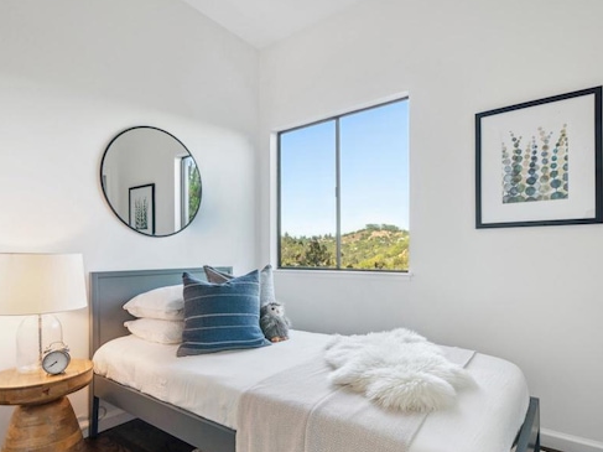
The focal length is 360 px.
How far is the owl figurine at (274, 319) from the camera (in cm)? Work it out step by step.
Edge pixels: (275, 301), (275, 343)
Actual size ≈ 26.8 cm
Size in pixels = 343 - 301 = 42 px
Depth = focal length * actual size / size in pixels = 360 * 26.8 / 42 = 229.7 cm
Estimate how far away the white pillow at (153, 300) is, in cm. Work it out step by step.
Edge pixels: (122, 307), (183, 306)
Actual size ≈ 39.7 cm
Size in pixels = sqrt((183 - 122)^2 + (307 - 306)^2) = 61 px
Depth = focal length * actual size / size in pixels = 360 * 39.7 / 61 = 234.3 cm
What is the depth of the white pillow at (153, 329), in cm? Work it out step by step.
Edge pixels: (124, 325), (183, 330)
Actual size ≈ 37.1 cm
Size in pixels = sqrt((183 - 124)^2 + (330 - 325)^2) = 59 px
Depth = focal length * actual size / size in pixels = 360 * 37.1 / 59 = 226.4 cm
